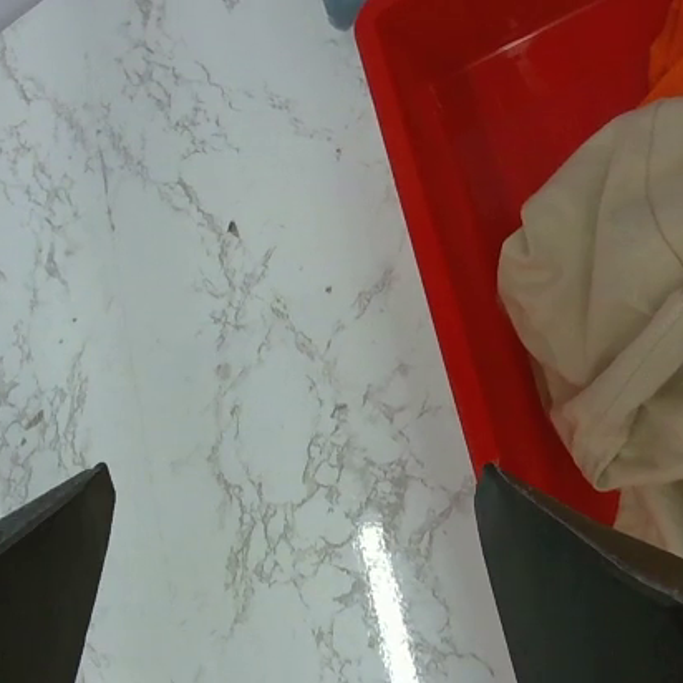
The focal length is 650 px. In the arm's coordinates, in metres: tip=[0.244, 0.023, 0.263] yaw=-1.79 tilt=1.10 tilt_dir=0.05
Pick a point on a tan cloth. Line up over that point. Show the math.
Tan cloth: at (665, 271)
Going straight down, the gripper lands at: (502, 492)
Error right in the picture: about 0.088 m
Error up in the picture: about 0.085 m
Picture right, in the arm's axes = (cos(yaw), sin(yaw)) = (cos(-1.79), sin(-1.79)) = (-0.217, -0.976)
Picture up, in the arm's axes = (-sin(yaw), cos(yaw)) = (0.976, -0.217)
Move = error right * picture right + error up * picture up = 0.088 * (-0.217, -0.976) + 0.085 * (0.976, -0.217) = (0.064, -0.104) m
Target = tip + move = (0.244, 0.023) + (0.064, -0.104) = (0.308, -0.081) m
Distance to move = sqrt(0.064^2 + (-0.104)^2) = 0.122 m
Lined up already (within 0.02 m)? 0.122 >= 0.02, so no
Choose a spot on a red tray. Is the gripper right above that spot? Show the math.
Red tray: at (489, 83)
Going straight down, the gripper lands at: (502, 492)
Error right in the picture: about 0.010 m
Error up in the picture: about 0.250 m
Picture right, in the arm's axes = (cos(yaw), sin(yaw)) = (cos(-1.79), sin(-1.79)) = (-0.217, -0.976)
Picture up, in the arm's axes = (-sin(yaw), cos(yaw)) = (0.976, -0.217)
Move = error right * picture right + error up * picture up = 0.010 * (-0.217, -0.976) + 0.250 * (0.976, -0.217) = (0.242, -0.064) m
Target = tip + move = (0.244, 0.023) + (0.242, -0.064) = (0.486, -0.041) m
Distance to move = sqrt(0.242^2 + (-0.064)^2) = 0.250 m
Lined up (within 0.02 m)? 0.250 >= 0.02, so no
